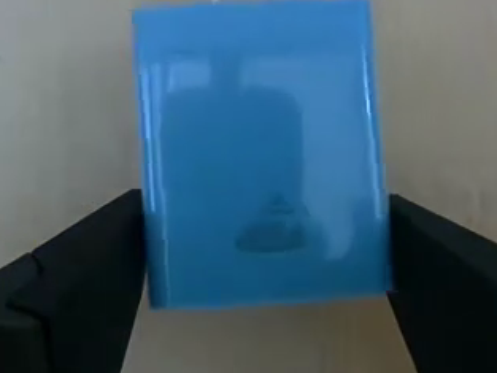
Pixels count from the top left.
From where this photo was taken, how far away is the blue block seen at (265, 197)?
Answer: 0.092 m.
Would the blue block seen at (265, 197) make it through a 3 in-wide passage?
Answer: Yes.
